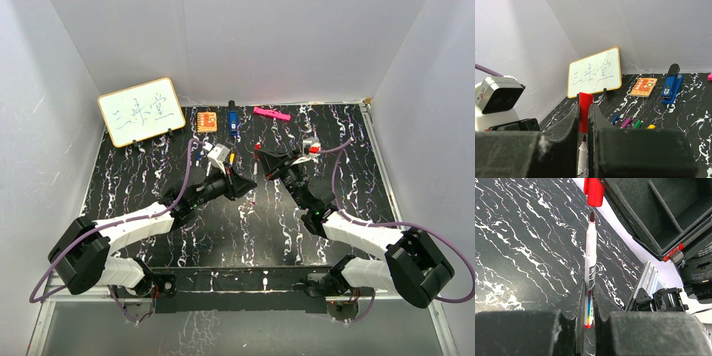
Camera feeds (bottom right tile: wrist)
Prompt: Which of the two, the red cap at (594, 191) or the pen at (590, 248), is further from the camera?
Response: pen

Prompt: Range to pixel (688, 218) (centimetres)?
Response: 11.5

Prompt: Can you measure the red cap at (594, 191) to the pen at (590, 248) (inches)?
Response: 1.7

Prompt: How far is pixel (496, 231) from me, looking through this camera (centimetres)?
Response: 31.3

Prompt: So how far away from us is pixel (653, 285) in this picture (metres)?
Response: 0.626

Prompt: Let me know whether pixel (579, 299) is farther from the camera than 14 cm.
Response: Nope

